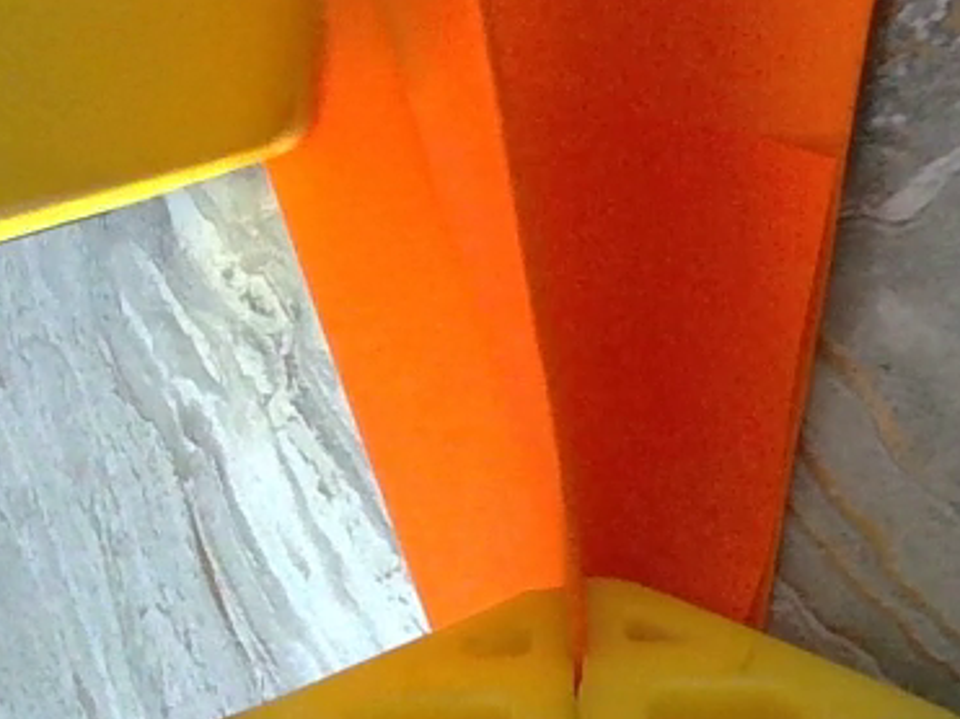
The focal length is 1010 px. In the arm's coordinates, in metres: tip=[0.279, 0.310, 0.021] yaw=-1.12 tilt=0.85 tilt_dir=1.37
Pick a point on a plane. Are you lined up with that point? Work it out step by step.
Plane: pixel (645, 19)
Spot straight below the gripper: (613, 621)
Gap right in the image ≈ 0.010 m
Gap up in the image ≈ 0.055 m
Image right, in the arm's axes = (cos(yaw), sin(yaw)) = (cos(-1.12), sin(-1.12)) = (0.436, -0.900)
Image up, in the arm's axes = (-sin(yaw), cos(yaw)) = (0.900, 0.436)
Move = gap right × image right + gap up × image up = 0.010 × (0.436, -0.900) + 0.055 × (0.900, 0.436) = (0.054, 0.015) m
New position = tip + move = (0.279, 0.310) + (0.054, 0.015) = (0.333, 0.325) m
Length of the move = √(0.054² + 0.015²) = 0.056 m
Lined up (within 0.02 m)? 0.056 ≥ 0.02, so no
